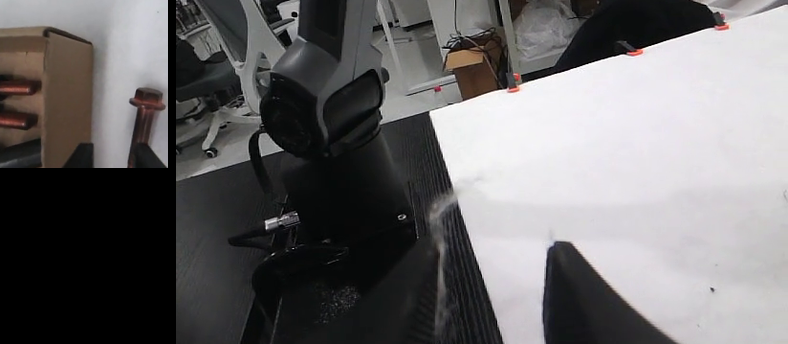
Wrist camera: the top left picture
depth of the copper bolt @ (x=139, y=134)
Round it.
~15 cm
Camera distance of the surface at (x=63, y=8)? Round it.
~18 cm
What is the distance between the camera and the surface at (x=19, y=21)? Round it.
~20 cm
Estimate the distance from the camera to the cardboard box @ (x=64, y=96). Round it.
~15 cm
What's the z-distance of the surface at (x=118, y=92) from the camera? Round it.
~17 cm
Less than 40 cm from the camera: is that where the surface at (x=137, y=61) is?
yes
What depth would a depth sensor at the camera report for the surface at (x=124, y=18)? Round it.
~16 cm
From the camera, how far is the surface at (x=88, y=92)? Round it.
~17 cm
